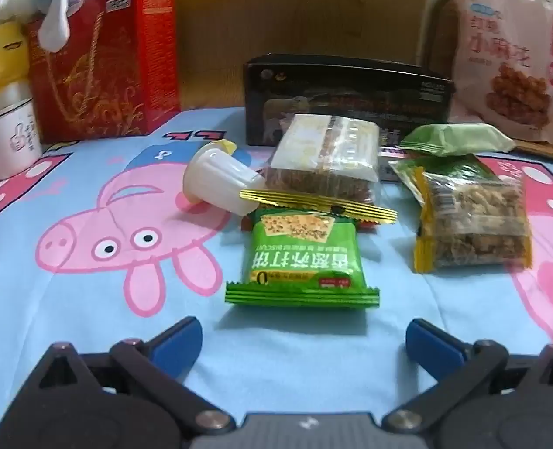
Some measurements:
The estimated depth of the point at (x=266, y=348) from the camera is 5.5 in.
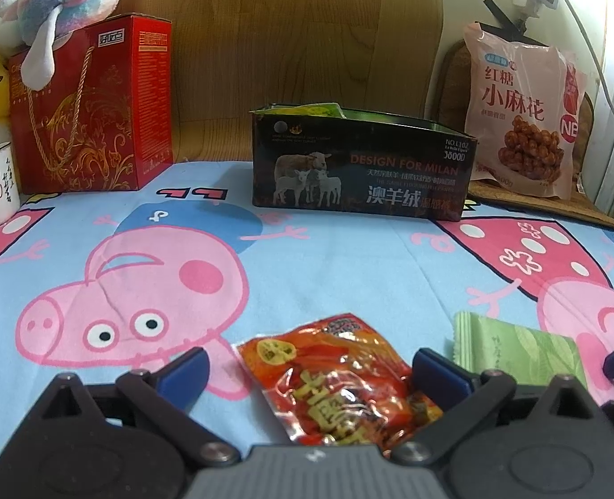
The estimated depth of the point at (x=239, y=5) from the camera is 13.3 in.
